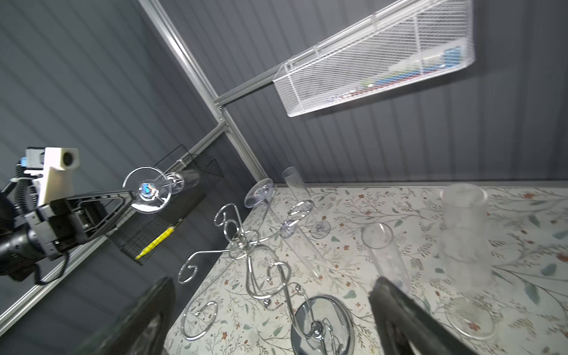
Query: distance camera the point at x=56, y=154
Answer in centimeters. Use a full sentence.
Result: The point at x=56, y=154 appears at a camera distance of 27.1 centimeters.
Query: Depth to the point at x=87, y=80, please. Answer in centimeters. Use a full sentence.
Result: The camera sees the point at x=87, y=80 at a depth of 57.1 centimeters.
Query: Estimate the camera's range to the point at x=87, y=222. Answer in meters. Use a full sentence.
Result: The estimated depth of the point at x=87, y=222 from the camera is 0.282 meters.
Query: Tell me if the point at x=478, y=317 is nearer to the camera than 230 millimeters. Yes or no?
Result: no
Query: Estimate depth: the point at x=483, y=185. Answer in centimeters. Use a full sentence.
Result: The distance between the lens and the point at x=483, y=185 is 56.1 centimeters.
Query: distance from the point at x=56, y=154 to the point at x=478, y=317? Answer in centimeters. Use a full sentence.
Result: The distance of the point at x=56, y=154 from the point at x=478, y=317 is about 73.9 centimeters.
